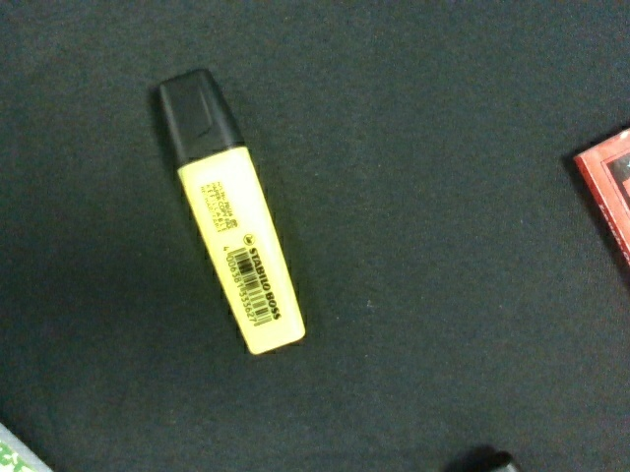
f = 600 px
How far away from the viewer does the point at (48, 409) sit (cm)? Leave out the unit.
23.3
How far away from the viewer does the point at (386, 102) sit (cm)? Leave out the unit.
22.9
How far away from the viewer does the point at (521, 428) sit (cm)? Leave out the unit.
22.9
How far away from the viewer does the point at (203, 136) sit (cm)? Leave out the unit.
21.5
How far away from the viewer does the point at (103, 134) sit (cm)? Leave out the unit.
23.1
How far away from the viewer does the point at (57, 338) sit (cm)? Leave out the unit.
23.2
